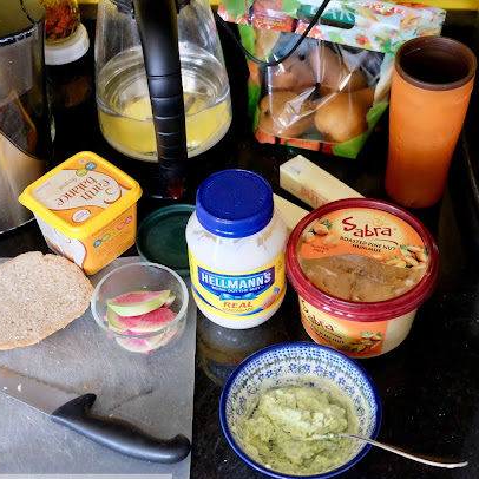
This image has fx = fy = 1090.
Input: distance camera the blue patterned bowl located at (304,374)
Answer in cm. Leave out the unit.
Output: 103.1
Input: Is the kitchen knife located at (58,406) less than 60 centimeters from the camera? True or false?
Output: false
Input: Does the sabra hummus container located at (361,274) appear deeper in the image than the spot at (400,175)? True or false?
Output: false
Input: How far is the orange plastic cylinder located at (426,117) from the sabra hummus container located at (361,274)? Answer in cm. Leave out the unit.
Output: 18.9
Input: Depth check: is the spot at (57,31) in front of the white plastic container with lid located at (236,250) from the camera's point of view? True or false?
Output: false
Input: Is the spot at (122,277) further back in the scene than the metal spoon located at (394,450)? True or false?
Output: true
